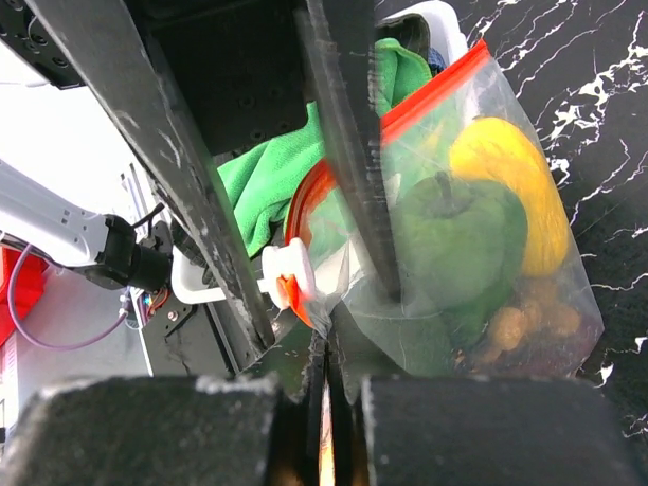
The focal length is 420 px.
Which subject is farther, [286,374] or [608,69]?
[608,69]

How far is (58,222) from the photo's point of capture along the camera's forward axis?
45.8 centimetres

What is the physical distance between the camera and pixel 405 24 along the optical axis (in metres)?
0.325

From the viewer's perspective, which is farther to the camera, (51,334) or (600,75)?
(51,334)

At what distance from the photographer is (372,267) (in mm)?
108

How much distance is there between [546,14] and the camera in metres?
0.447

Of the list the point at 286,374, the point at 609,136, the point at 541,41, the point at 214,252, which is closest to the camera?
the point at 286,374

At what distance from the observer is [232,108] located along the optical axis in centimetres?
14.0

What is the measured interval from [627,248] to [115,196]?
83.8cm

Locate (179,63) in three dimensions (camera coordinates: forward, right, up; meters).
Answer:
(0.122, -0.042, 0.053)

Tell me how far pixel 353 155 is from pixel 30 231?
463mm

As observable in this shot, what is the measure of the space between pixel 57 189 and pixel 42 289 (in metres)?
0.223

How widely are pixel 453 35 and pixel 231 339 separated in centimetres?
42.6

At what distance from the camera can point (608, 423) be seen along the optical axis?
1.23 inches

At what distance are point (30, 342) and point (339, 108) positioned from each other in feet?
3.135

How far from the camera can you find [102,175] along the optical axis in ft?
2.718

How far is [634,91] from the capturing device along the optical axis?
14.65 inches

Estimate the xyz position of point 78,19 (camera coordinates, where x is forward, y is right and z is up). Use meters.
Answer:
(0.089, -0.052, 0.048)

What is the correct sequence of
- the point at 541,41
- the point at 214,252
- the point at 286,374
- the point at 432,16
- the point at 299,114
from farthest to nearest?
the point at 541,41, the point at 432,16, the point at 299,114, the point at 214,252, the point at 286,374

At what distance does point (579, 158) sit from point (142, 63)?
1.315 ft

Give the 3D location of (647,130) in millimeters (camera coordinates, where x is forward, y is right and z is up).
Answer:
(355, 283, 98)

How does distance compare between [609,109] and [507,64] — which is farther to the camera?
[507,64]

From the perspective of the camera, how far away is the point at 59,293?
81.9 cm
